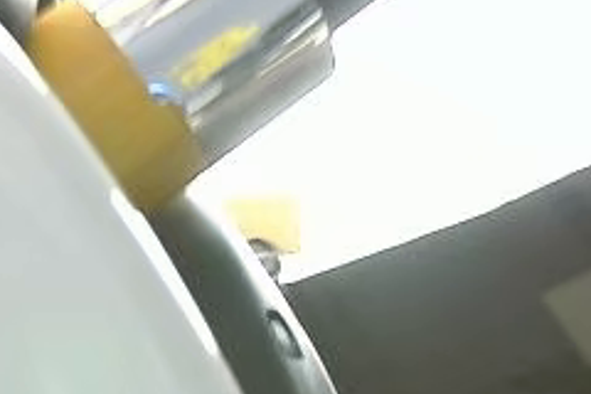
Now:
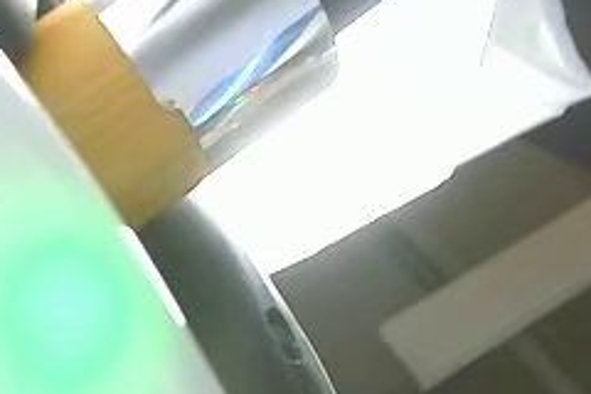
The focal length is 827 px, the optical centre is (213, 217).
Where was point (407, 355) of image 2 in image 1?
[573, 327]
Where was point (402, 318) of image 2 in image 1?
[571, 287]
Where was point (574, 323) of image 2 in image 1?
out of view
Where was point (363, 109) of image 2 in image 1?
[558, 52]
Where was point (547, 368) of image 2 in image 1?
out of view
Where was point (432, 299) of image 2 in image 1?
out of view
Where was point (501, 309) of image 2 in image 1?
out of view
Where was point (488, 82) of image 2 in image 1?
out of view
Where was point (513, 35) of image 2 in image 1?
out of view
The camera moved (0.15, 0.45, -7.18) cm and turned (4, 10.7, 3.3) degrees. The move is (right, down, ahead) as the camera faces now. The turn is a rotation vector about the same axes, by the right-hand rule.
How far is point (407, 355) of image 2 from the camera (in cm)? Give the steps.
Same point in image 1: (573, 327)
Lens distortion: small
Corrected for the turn = (573, 327) rotated by (-4, -10.7, -3.3) degrees = (411, 362)
Shift in y = 362 − 355 = 7 px, too small to triangulate
Depth ≈ 195.0 cm
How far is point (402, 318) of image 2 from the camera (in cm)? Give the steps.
Same point in image 1: (571, 287)
Lens distortion: too large to triangulate
Depth ≈ 198.9 cm
